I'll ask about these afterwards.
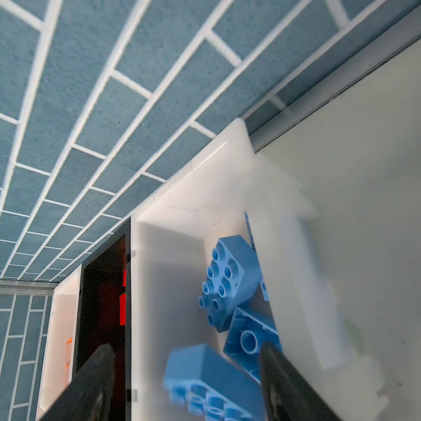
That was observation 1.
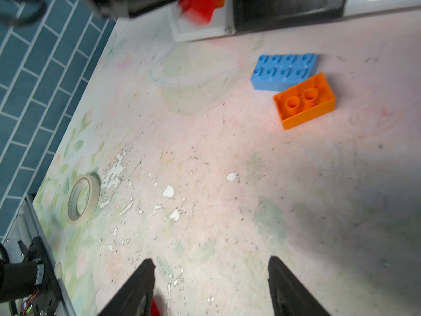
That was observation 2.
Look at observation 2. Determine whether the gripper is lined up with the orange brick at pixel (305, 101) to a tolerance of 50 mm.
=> no
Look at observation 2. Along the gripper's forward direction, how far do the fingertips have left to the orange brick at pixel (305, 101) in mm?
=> In the gripper's forward direction, the gap from the tips to the orange brick at pixel (305, 101) measures 121 mm.
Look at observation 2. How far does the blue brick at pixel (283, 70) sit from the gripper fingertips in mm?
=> The Euclidean distance from the gripper fingertips to the blue brick at pixel (283, 70) is 196 mm.
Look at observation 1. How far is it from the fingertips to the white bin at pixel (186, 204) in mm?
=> The white bin at pixel (186, 204) lies roughly 108 mm from the fingertips.
